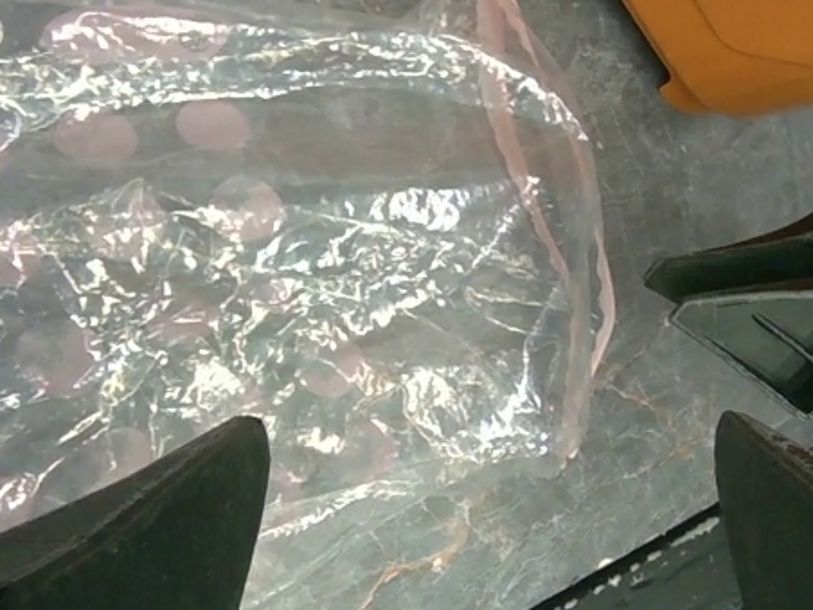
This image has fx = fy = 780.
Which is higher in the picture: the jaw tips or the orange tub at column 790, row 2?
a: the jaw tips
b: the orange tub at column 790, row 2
b
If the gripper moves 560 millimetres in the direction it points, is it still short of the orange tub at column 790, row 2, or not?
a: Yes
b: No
b
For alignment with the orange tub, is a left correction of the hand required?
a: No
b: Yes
a
